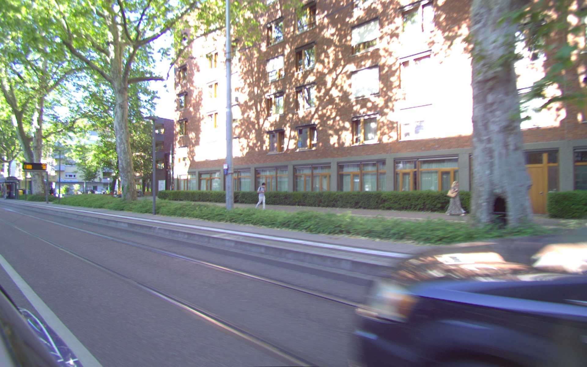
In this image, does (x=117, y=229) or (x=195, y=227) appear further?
(x=117, y=229)

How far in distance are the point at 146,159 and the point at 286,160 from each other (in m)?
34.7

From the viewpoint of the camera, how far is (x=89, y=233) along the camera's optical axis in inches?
443

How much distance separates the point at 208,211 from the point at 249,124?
657 inches

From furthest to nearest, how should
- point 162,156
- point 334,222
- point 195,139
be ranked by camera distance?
1. point 162,156
2. point 195,139
3. point 334,222

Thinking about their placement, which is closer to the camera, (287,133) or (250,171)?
(287,133)

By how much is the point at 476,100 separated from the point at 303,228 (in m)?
5.09

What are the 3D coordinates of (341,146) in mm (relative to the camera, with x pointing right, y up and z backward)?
(3660, 2456, -21380)

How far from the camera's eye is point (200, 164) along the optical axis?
32.8m

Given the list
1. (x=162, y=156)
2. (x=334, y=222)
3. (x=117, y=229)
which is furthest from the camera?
(x=162, y=156)

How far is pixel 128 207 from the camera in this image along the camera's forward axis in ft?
56.1

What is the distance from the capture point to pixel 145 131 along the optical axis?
4721cm

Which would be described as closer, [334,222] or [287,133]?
[334,222]

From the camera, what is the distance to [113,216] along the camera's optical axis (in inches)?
578

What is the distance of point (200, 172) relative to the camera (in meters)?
32.9

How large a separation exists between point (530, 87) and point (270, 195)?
19154mm

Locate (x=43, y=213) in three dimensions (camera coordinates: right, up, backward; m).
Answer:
(-15.51, -1.90, -19.29)

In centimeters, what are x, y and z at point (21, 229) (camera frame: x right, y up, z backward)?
(-1096, -187, -1249)

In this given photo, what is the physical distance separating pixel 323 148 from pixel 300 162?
235 centimetres

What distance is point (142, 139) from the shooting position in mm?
47904

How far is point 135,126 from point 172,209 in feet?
128

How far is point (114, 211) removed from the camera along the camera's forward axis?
1774 centimetres

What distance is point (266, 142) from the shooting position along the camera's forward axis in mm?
26194
